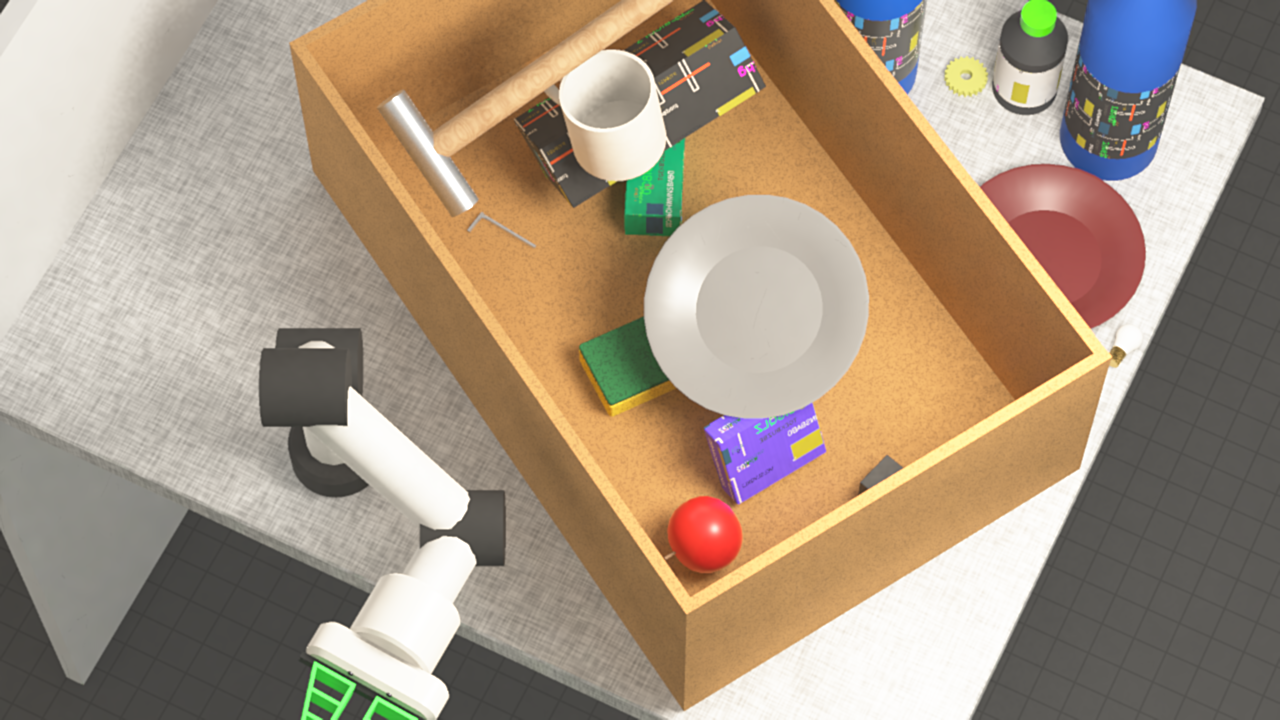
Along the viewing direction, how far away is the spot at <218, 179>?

Roughly 3.01 m

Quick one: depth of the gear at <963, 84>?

Roughly 3.04 m

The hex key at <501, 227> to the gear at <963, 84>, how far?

Roughly 0.43 m

